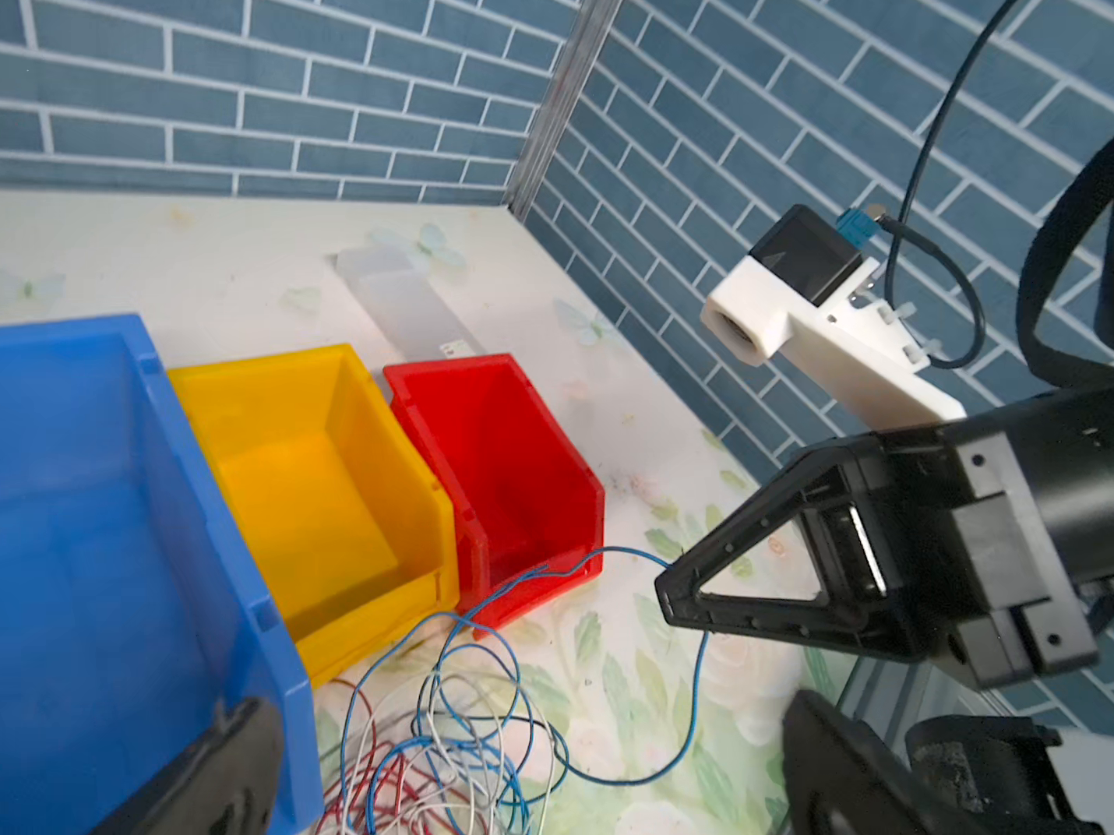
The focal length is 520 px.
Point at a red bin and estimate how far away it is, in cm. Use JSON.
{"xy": [526, 493], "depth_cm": 43.4}
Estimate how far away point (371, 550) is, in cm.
35.8
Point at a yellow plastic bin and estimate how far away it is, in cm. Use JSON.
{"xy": [339, 502], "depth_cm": 36.9}
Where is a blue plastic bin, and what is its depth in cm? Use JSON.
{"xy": [38, 610], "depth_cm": 26.4}
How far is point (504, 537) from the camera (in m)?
0.41
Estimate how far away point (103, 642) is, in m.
0.27
